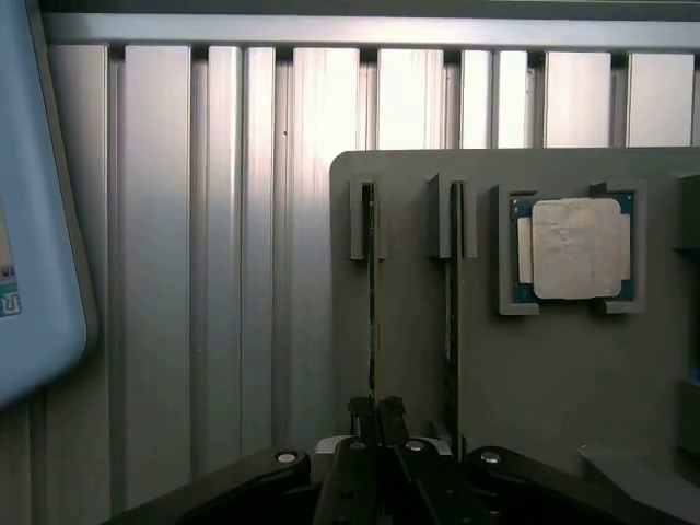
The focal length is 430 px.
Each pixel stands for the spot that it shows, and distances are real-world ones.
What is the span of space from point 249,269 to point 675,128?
21.4cm

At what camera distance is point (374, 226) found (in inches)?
6.87

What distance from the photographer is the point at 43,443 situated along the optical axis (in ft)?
0.689

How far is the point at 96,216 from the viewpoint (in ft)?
0.668

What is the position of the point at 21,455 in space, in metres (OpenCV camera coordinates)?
(-0.161, 0.092, 0.209)

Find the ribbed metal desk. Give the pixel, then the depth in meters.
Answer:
(218, 272), 0.205 meters

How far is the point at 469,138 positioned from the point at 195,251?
0.464 feet

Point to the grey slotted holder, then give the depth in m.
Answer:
(410, 329), 0.199 m

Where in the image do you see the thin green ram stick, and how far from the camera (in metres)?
[373,316], 0.192 metres

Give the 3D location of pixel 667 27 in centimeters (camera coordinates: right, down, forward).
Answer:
(15.3, -11.5, 20.4)

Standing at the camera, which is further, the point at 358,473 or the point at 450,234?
the point at 450,234

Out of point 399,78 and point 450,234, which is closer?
point 450,234

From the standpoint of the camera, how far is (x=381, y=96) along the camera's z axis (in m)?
0.204

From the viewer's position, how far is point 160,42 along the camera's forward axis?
0.669ft

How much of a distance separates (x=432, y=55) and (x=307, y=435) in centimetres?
19.1

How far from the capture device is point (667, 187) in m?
0.198

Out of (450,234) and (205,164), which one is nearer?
(450,234)

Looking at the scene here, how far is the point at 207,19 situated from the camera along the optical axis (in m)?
0.204

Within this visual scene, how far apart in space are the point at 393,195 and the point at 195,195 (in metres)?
0.094

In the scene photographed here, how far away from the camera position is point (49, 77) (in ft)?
0.614
